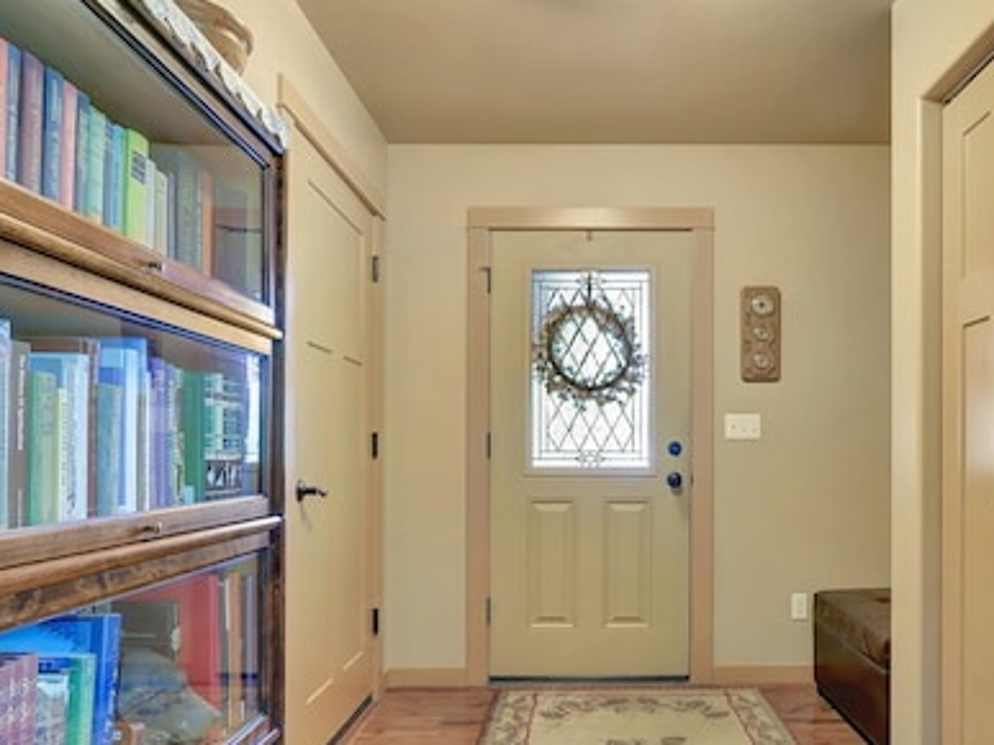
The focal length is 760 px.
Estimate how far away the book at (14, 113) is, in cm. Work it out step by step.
Endpoints: (15, 48), (11, 181)
Actual size ≈ 14.7 cm
Size in the image = √((15 − 11)² + (181 − 48)²) = 133 px
Depth = focal length × actual size / size in the image = 760 × 14.7 / 133 = 84.0 cm
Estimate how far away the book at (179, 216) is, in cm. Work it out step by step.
Endpoints: (176, 146), (193, 268)
Actual size ≈ 19.7 cm
Size in the image = √((193 − 176)² + (268 − 146)²) = 123 px
Depth = focal length × actual size / size in the image = 760 × 19.7 / 123 = 121.7 cm
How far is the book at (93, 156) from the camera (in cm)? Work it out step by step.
Endpoints: (98, 109), (90, 218)
Actual size ≈ 14.2 cm
Size in the image = √((98 − 90)² + (218 − 109)²) = 109 px
Depth = focal length × actual size / size in the image = 760 × 14.2 / 109 = 99.0 cm
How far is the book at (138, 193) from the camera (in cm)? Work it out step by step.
Endpoints: (137, 131), (136, 241)
Actual size ≈ 15.7 cm
Size in the image = √((137 − 136)² + (241 − 131)²) = 110 px
Depth = focal length × actual size / size in the image = 760 × 15.7 / 110 = 108.5 cm
